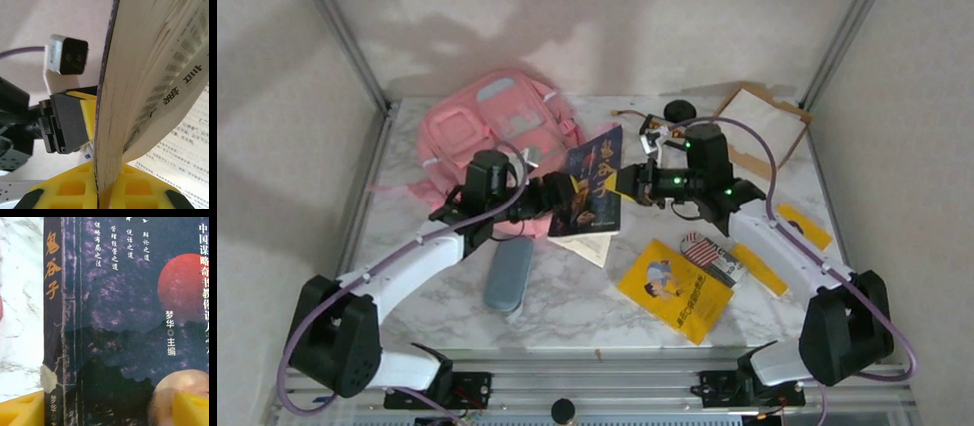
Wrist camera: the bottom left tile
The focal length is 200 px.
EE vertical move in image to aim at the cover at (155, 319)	up
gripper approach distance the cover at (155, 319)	0.5 inches
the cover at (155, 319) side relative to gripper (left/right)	right
